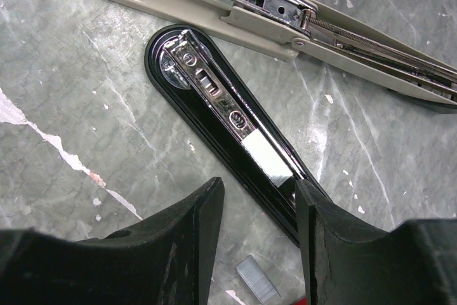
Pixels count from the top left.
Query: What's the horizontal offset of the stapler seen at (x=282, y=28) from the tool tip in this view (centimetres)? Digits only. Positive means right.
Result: 1.2
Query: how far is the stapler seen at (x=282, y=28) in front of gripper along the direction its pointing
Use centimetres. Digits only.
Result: 6.7
